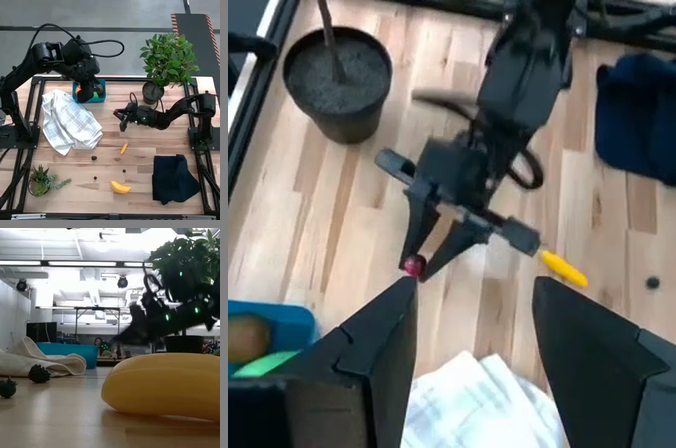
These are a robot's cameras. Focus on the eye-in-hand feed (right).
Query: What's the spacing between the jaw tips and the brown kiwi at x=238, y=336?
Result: 37.3 cm.
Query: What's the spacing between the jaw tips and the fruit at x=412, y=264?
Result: 29.4 cm.
